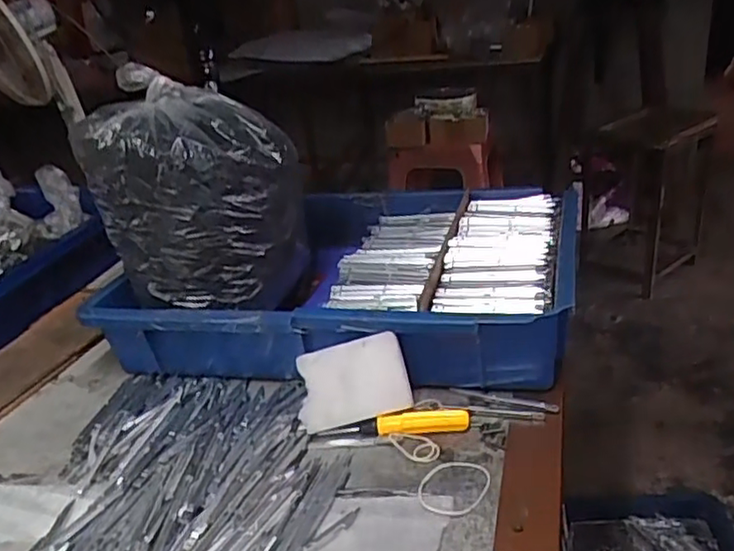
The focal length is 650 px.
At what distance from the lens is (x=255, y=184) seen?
0.557 m

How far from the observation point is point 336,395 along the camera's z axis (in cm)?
49.6

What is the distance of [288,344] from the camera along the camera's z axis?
0.535 m

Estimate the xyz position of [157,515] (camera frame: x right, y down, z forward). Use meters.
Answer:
(-0.134, 0.154, 0.424)

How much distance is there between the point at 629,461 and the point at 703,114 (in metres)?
1.415

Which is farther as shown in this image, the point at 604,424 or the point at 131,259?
the point at 604,424

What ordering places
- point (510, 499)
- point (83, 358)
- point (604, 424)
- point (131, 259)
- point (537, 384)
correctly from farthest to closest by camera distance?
point (604, 424), point (83, 358), point (131, 259), point (537, 384), point (510, 499)

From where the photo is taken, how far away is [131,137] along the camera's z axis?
0.524 metres

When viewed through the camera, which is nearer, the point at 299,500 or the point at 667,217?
the point at 299,500

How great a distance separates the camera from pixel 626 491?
1129 millimetres

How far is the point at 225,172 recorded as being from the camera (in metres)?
0.542

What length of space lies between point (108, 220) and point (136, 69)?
5.06 inches

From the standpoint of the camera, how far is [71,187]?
2.518 feet

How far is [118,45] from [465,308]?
5.362 feet

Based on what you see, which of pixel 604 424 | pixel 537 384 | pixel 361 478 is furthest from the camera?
pixel 604 424

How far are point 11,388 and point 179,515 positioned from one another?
27.4 cm

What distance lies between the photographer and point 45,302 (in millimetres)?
758

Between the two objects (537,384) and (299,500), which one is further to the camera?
(537,384)

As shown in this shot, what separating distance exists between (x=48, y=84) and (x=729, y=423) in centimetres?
174.1

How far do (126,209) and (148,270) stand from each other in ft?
0.176

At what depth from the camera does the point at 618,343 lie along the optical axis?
151.3 centimetres

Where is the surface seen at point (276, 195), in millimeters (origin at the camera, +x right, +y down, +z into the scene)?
(-79, -71, 578)

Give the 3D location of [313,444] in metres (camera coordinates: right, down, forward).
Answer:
(-0.040, 0.127, 0.488)
